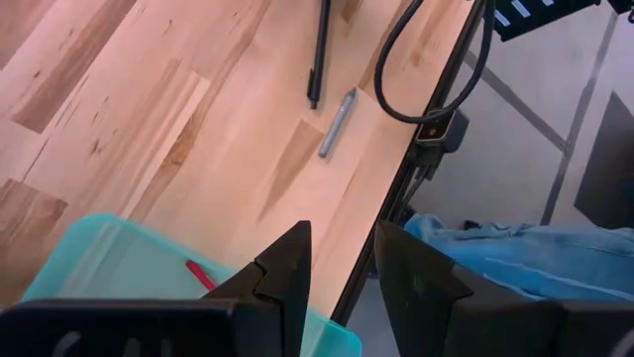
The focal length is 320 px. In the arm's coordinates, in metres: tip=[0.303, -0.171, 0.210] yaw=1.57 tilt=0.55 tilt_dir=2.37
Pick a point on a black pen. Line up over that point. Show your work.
Black pen: pixel (315, 74)
Going straight down, the gripper lands at: (239, 208)
Offset right in the picture ≈ 0.077 m
Offset up in the picture ≈ 0.142 m
Picture right, in the arm's axes = (cos(yaw), sin(yaw)) = (cos(1.57), sin(1.57)) = (0.001, 1.000)
Picture up, in the arm's axes = (-sin(yaw), cos(yaw)) = (-1.000, 0.001)
Move = offset right × picture right + offset up × picture up = 0.077 × (0.001, 1.000) + 0.142 × (-1.000, 0.001) = (-0.142, 0.077) m
New position = tip + move = (0.303, -0.171) + (-0.142, 0.077) = (0.161, -0.094) m
Length of the move = √((-0.142)² + 0.077²) = 0.162 m
Lined up to begin with (within 0.02 m)? 0.162 ≥ 0.02, so no
